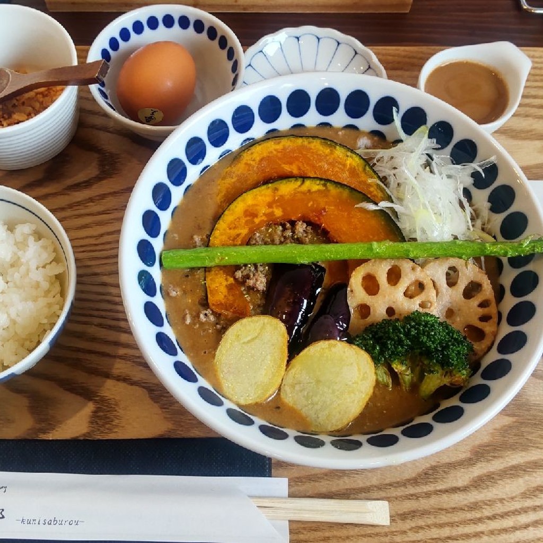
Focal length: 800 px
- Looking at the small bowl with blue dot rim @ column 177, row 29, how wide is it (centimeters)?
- Around 9.6 centimeters across.
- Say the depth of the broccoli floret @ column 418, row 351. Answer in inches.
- Estimated at 15.4 inches.
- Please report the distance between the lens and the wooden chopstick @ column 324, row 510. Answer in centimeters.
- Looks like 39.4 centimeters.
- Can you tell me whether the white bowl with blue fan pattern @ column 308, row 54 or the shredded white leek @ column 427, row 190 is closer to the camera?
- The shredded white leek, by the look of it.
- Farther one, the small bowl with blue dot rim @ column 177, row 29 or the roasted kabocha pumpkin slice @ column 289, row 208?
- The small bowl with blue dot rim, by depth.
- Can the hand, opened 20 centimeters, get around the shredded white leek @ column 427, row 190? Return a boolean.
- true
